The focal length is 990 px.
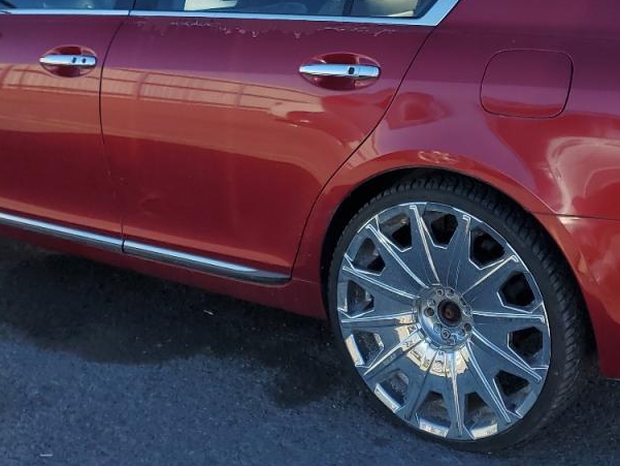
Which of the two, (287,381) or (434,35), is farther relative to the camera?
(287,381)

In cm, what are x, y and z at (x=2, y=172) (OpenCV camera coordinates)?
(-117, -24, 388)

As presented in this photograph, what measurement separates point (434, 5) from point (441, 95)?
0.30m

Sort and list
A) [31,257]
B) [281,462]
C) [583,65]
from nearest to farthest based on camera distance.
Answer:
[583,65] → [281,462] → [31,257]

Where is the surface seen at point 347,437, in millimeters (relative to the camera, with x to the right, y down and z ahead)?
(116, 617, 3086)

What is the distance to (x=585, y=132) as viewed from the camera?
2462mm

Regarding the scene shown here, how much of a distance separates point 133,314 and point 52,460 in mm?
1040

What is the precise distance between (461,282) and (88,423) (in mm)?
1261

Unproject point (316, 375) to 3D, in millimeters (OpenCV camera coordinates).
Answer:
(24, 485, 3473)

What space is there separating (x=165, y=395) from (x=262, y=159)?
87 cm

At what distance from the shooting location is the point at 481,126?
2.62 metres

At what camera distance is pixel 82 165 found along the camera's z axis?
3.59 metres

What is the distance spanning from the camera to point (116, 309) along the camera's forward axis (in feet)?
13.3

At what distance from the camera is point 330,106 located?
290 centimetres

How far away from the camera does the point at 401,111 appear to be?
9.05ft

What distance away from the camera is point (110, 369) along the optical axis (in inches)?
140

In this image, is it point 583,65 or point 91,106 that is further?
point 91,106

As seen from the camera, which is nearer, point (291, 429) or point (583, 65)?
point (583, 65)

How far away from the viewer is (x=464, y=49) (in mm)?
2676

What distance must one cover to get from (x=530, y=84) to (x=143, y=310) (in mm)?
2052

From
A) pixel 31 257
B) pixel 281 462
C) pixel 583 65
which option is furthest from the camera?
pixel 31 257

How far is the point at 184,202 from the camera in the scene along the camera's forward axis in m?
3.35

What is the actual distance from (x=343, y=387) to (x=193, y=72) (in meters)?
1.16
